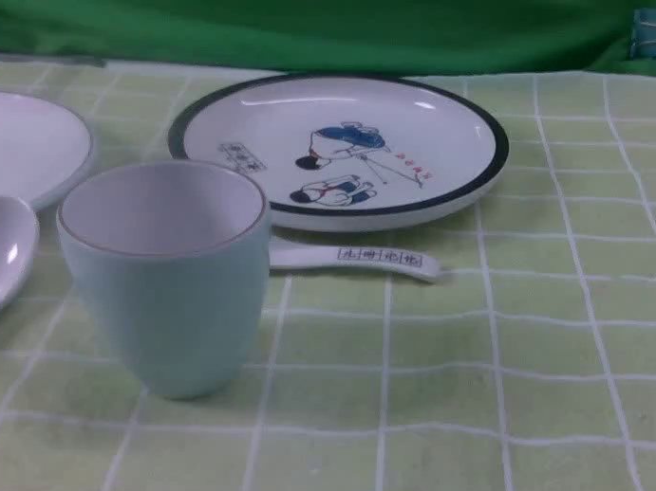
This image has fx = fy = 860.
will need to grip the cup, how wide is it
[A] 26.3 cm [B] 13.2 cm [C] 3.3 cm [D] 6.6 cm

[D]

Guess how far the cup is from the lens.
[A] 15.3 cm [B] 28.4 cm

[B]

